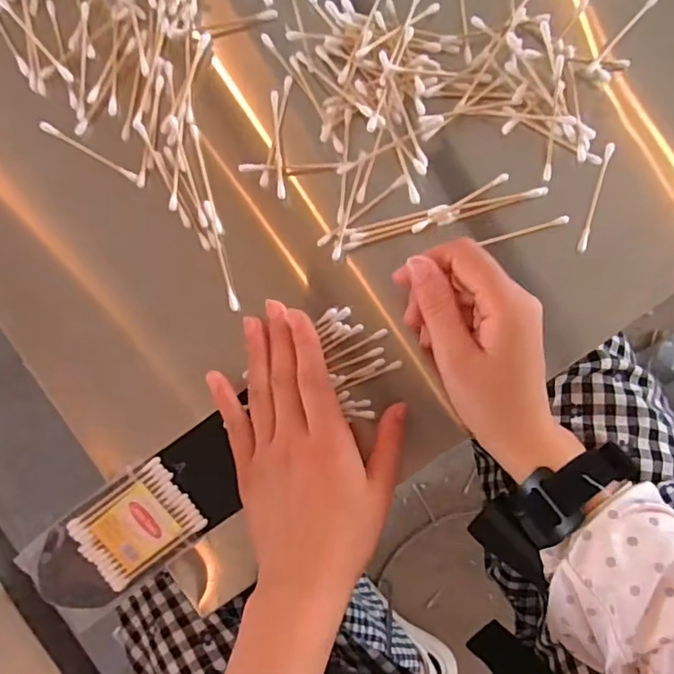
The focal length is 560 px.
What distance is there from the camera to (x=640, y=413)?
13.47 inches

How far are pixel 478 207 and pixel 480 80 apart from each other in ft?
0.262

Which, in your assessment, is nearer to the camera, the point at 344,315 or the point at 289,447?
the point at 289,447

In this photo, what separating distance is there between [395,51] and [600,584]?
0.330 meters

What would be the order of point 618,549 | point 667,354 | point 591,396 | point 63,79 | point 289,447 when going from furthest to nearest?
1. point 667,354
2. point 63,79
3. point 591,396
4. point 289,447
5. point 618,549

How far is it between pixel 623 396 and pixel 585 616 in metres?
0.149

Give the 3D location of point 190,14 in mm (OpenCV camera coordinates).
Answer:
(-91, -203, 397)

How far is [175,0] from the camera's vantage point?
397 mm

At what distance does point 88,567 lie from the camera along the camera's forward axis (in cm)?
36.0

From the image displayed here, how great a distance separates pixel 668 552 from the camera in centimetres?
24.9

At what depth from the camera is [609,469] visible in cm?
28.7

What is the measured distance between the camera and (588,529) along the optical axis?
0.856 feet

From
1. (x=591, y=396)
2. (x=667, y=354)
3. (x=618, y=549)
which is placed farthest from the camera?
(x=667, y=354)

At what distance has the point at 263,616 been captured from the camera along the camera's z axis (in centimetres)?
28.1

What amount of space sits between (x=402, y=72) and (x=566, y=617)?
0.334m

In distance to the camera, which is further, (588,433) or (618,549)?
(588,433)

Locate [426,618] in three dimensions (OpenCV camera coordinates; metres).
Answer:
(0.135, 0.424, 0.790)

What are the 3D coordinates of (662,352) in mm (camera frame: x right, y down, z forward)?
(459, 22, 745)

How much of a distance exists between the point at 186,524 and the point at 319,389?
12.8 cm

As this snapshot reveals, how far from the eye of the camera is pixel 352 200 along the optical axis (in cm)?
36.9

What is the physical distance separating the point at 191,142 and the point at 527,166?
0.713ft

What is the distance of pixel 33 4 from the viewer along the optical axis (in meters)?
0.413

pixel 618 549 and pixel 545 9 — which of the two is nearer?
pixel 618 549
